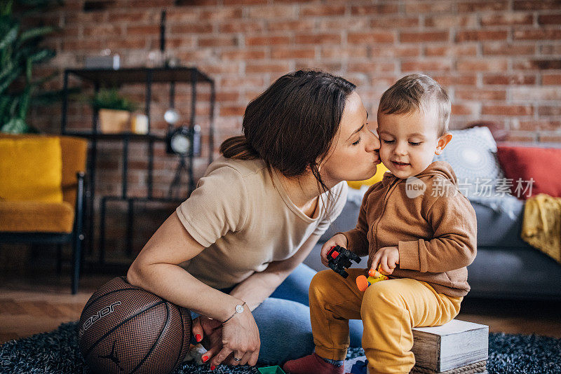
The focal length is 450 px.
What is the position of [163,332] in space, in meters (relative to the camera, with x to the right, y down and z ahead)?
(-0.27, 0.33, 1.02)

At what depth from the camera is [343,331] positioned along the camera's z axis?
1.13 m

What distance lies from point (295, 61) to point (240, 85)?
1.35 feet

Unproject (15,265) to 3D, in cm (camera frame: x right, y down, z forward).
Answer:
(-167, 49, 283)

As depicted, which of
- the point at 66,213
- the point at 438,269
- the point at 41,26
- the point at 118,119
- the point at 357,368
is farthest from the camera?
the point at 41,26

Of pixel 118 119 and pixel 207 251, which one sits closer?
pixel 207 251

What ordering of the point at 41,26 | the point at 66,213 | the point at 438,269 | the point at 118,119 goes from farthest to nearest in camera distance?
the point at 41,26 > the point at 118,119 > the point at 66,213 > the point at 438,269

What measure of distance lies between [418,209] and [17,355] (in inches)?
45.6

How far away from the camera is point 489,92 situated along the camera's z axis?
9.34 ft

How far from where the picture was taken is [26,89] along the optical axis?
2936 millimetres

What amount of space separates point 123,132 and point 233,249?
1.85 meters

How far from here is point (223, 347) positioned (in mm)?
1013

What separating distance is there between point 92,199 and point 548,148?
2716 mm

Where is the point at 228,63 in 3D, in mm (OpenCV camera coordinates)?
(-355, -853, 3096)

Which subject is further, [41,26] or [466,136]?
[41,26]

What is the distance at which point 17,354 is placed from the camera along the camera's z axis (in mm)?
1268

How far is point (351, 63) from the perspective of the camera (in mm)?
2971

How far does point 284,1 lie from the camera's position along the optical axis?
304cm

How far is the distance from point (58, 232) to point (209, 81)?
4.53 ft

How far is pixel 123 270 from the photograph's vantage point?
273 centimetres

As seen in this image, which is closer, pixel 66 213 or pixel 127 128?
pixel 66 213

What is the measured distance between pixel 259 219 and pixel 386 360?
43 centimetres

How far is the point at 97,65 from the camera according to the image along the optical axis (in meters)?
2.86
